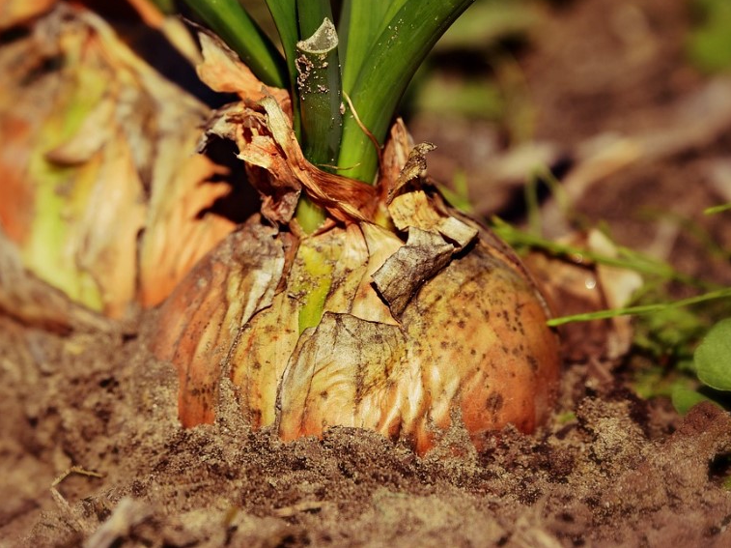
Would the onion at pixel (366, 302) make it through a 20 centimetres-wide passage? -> yep
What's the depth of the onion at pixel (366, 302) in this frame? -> around 27.4 centimetres
